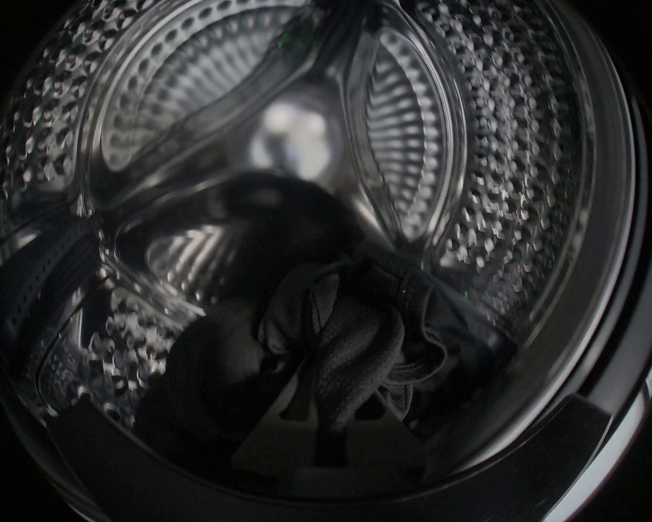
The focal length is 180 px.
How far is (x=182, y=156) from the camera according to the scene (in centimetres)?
11.4

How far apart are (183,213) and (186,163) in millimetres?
49

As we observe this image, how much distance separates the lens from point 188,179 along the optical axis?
0.13 metres

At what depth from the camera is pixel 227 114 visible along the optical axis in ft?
0.35

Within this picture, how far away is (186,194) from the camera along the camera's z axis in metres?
0.13

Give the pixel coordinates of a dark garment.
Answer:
(347,340)

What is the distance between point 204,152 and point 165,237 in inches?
3.95

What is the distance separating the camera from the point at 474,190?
0.19 meters

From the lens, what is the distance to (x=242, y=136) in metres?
0.12

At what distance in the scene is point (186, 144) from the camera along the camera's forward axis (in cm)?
10.9

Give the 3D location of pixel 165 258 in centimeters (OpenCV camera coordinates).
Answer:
(-17.7, -0.2, 15.5)

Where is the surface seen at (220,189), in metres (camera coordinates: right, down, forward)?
(-0.096, -0.065, 0.140)

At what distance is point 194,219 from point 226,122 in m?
0.10

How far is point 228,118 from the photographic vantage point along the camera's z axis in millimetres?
107
